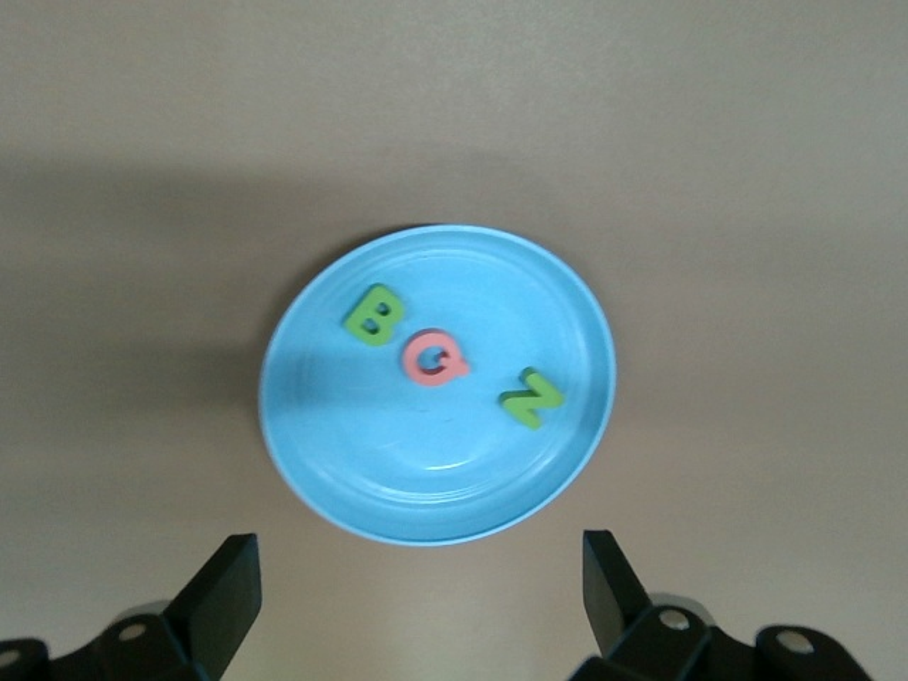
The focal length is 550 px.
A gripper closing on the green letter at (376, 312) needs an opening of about 2.3 cm.
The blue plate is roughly 19.5 cm across.
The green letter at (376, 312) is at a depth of 29.4 cm.
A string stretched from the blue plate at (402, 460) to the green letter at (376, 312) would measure 9.9 cm.
